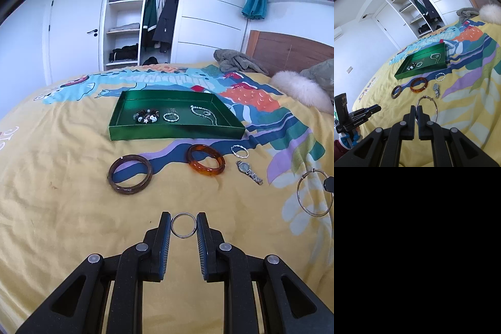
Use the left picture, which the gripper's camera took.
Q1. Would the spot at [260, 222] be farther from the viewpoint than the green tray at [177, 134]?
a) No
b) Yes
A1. a

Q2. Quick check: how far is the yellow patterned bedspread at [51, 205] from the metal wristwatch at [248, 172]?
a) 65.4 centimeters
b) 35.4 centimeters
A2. b

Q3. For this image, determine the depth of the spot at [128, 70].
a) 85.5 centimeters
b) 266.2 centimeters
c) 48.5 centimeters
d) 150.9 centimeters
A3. a

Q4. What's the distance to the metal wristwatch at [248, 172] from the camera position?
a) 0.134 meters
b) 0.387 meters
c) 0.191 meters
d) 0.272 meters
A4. d

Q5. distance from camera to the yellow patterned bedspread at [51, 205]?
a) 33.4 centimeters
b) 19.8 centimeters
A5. b

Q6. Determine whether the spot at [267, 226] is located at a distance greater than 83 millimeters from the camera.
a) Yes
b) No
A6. a

